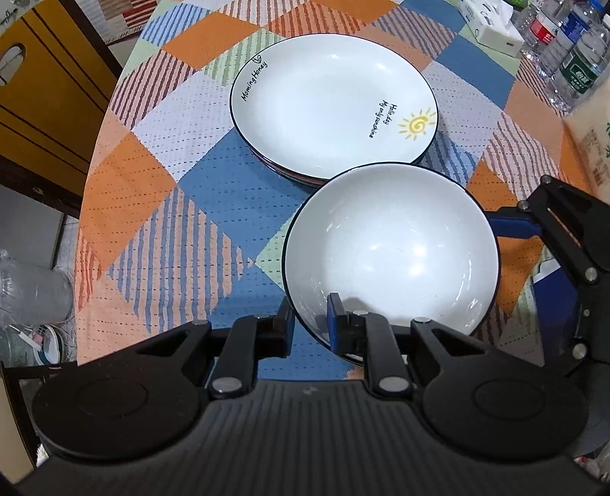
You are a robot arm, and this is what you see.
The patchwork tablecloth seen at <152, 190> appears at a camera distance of 0.268 metres.
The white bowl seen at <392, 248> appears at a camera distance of 0.169 metres.
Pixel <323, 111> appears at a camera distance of 0.269 metres.
